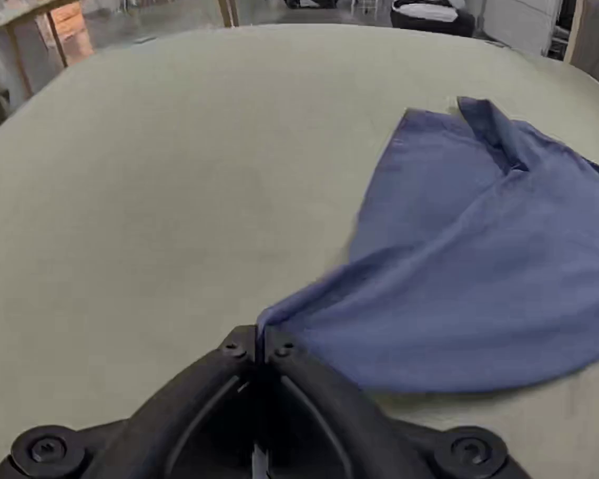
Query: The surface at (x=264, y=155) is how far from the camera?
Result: 34.4 centimetres
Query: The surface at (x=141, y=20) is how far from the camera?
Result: 347.1 centimetres
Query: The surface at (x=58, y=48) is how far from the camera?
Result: 157.1 centimetres
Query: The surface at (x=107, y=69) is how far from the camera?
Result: 61.4 centimetres
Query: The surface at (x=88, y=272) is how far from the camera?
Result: 23.6 centimetres
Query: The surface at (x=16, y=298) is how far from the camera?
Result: 20.8 centimetres
